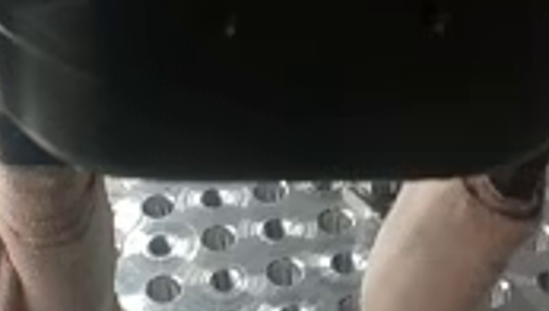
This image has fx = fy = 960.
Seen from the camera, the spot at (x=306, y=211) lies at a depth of 23.6 cm.
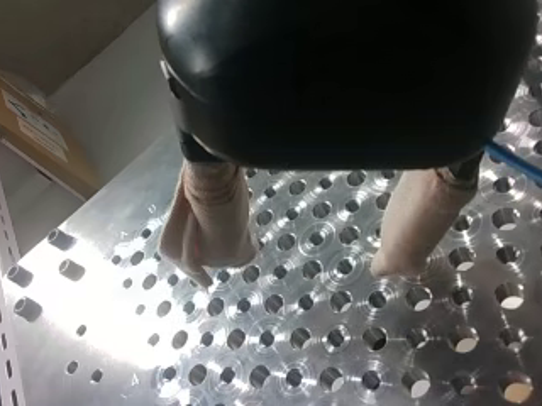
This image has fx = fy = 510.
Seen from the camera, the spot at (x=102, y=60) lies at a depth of 222.9 cm.
